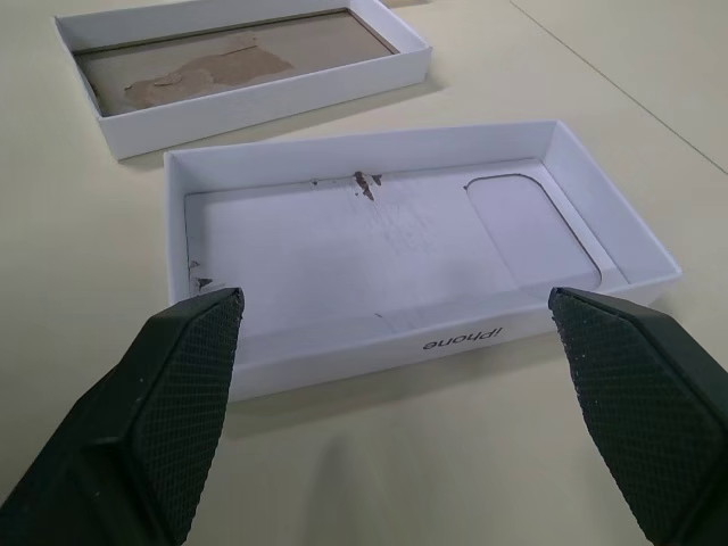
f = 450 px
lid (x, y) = column 399, row 262
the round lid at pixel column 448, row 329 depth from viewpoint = no round lid visible
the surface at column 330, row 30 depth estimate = 11 inches
